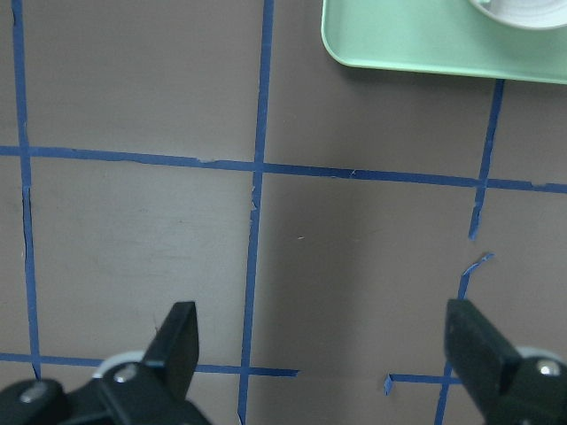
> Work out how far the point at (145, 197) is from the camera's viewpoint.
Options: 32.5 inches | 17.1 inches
17.1 inches
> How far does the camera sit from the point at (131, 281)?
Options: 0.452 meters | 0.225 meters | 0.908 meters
0.452 meters
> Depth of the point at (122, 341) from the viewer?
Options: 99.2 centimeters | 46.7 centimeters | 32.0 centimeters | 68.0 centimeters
46.7 centimeters
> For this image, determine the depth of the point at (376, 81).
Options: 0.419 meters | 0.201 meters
0.419 meters
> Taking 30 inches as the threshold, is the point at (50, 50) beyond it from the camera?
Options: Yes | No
No
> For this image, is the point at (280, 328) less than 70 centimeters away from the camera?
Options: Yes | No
Yes
